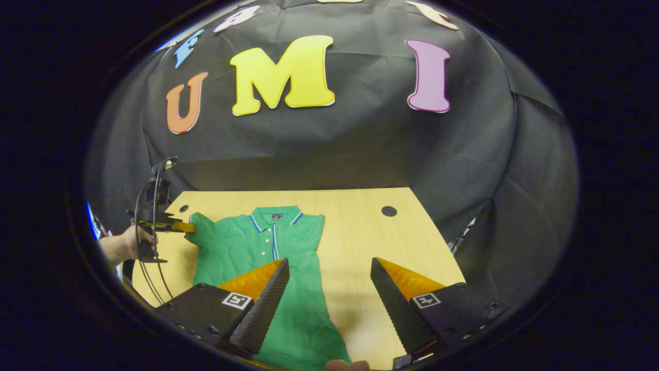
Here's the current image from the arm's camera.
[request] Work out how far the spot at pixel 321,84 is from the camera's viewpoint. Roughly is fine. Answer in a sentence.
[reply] The depth is 15 inches.
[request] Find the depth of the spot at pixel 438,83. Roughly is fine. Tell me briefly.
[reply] Estimated at 12 inches.
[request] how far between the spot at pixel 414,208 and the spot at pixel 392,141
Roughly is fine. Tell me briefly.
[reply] ~11 inches
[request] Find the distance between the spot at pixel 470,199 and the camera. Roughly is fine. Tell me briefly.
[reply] Maybe 20 inches.
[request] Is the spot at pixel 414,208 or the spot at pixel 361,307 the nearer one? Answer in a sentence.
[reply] The spot at pixel 361,307 is in front.
